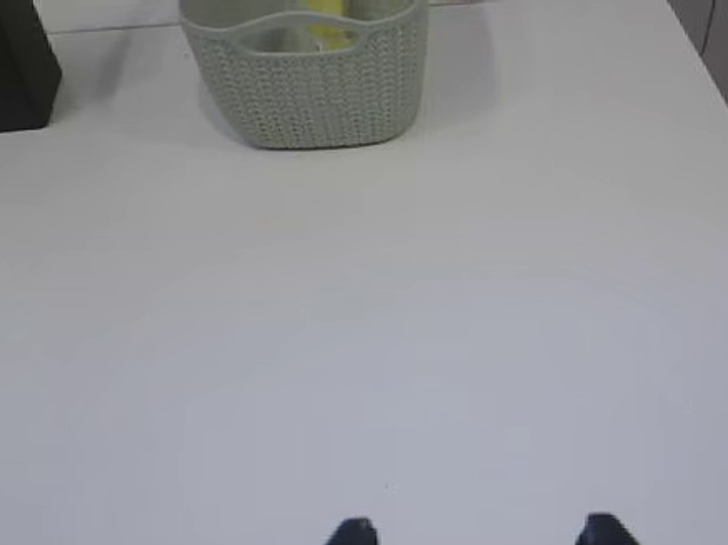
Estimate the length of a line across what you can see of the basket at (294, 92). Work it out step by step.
Physical span ≈ 13.8 cm
Edges: (202, 74), (422, 74)
Span in pixels = 422 - 202 = 220 px
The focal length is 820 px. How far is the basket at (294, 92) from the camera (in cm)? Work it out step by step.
Depth = focal length * physical span / span in pixels = 820 * 13.8 / 220 = 51.4 cm
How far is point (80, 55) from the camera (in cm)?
63.7
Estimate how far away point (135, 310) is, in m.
0.463
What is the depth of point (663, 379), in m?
0.427
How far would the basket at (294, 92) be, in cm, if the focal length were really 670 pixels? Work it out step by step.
Depth = focal length * physical span / span in pixels = 670 * 13.8 / 220 = 42.0 cm
